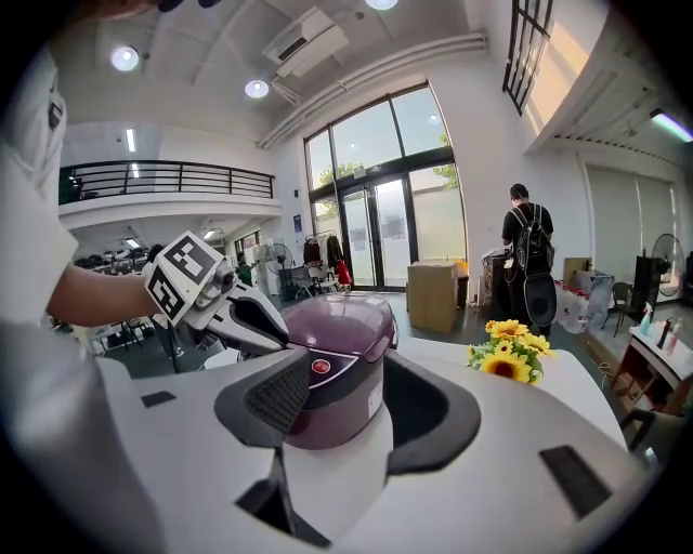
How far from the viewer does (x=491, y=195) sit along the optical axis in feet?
6.48

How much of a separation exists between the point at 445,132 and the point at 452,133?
0.33 meters

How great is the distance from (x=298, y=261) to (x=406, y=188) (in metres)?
3.38

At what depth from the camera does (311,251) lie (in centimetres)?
399.2

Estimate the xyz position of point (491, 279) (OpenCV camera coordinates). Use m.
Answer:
(1.732, 0.111, 1.606)

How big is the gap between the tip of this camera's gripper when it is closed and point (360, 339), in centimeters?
14.8

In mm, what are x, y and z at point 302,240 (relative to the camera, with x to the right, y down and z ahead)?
(-1238, -826, 4405)

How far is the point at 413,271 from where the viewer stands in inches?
77.25

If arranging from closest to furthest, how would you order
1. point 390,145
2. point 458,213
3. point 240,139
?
1. point 458,213
2. point 390,145
3. point 240,139

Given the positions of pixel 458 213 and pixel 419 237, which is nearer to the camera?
pixel 458 213

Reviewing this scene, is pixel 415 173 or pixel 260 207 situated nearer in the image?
pixel 415 173

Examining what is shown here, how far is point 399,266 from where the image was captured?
340.2 cm

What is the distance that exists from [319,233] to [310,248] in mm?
581

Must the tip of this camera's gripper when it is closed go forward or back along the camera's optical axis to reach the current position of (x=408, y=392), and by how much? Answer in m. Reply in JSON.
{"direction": "back", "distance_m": 0.048}

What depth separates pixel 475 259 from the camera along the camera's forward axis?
2298mm

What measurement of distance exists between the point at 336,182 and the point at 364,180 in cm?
76.9

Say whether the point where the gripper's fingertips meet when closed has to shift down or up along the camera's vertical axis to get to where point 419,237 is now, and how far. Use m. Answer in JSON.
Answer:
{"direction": "up", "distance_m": 0.701}

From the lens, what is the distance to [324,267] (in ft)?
12.09

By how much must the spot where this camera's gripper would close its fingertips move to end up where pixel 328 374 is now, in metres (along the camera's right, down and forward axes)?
(-0.017, 0.080, 0.081)

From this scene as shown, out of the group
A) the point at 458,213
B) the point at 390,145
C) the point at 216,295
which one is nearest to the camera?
the point at 216,295

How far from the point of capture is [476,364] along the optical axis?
262 mm

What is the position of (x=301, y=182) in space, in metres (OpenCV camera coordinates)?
(-1.251, -2.411, 4.078)

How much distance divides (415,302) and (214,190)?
16.398 feet

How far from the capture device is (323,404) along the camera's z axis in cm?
17.4

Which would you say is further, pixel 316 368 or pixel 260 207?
pixel 260 207

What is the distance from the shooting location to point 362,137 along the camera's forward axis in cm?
321.5

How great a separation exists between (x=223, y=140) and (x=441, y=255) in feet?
20.40
